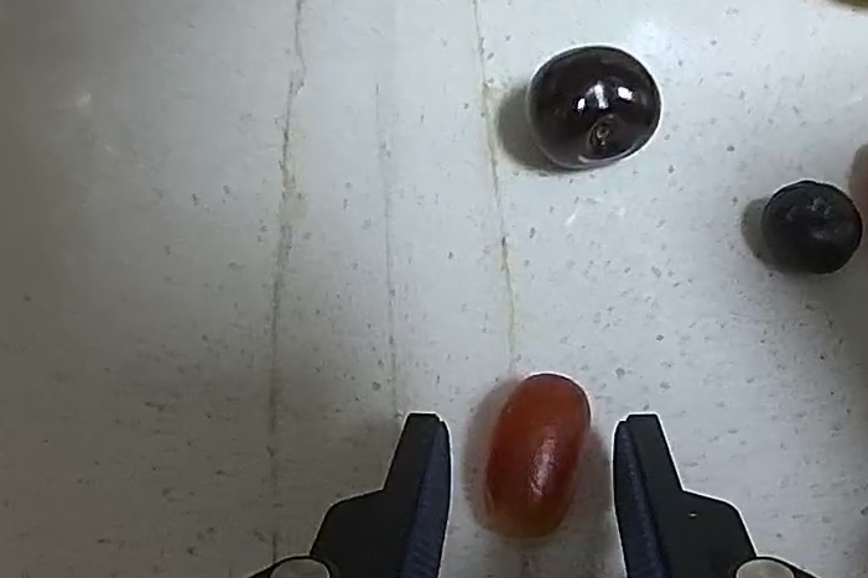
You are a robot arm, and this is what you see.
### Tracing a straight line with your finger from the glossy dark plum seen at 592,110 toward the blue-black berry seen at 809,228, do you move left or right?
right

### If the photo were flipped upside down, which of the blue-black berry seen at 809,228 or the glossy dark plum seen at 592,110 would end up nearer the top edge?
the blue-black berry

### If the arm must approach the small red oval fruit seen at 536,469 from the side without crossing over the blue-black berry seen at 809,228 in the image, should it come from the left or right?
left

### Reading the picture downward from its upper edge, which comes last, the glossy dark plum seen at 592,110 or the small red oval fruit seen at 536,469?
the small red oval fruit

### If the image were mistakenly rotated 180 degrees, which side of centre would the glossy dark plum seen at 592,110 land on, left or right?
left

